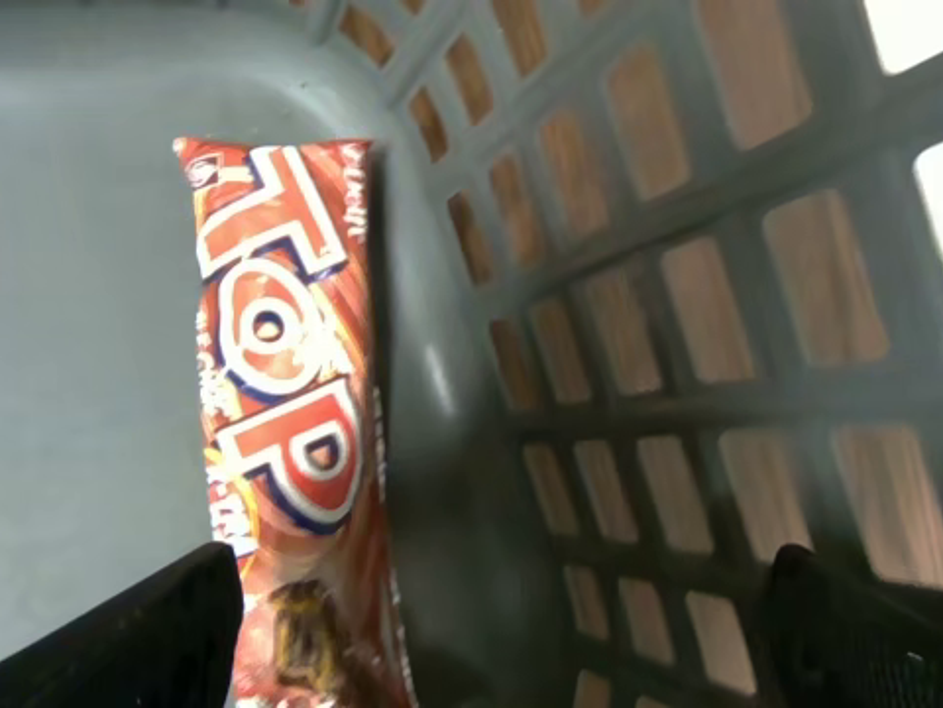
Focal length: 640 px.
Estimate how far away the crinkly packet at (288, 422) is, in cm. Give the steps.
Actual span ≈ 3.9 cm
Endpoints: (204, 430), (376, 415)
Span in the image = √((376 − 204)² + (430 − 415)²) = 173 px
Depth = focal length × actual span ÷ span in the image = 640 × 3.9 ÷ 173 = 14.4 cm
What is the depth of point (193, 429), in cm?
15.7
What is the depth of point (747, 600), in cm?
12.0
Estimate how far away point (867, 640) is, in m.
0.070
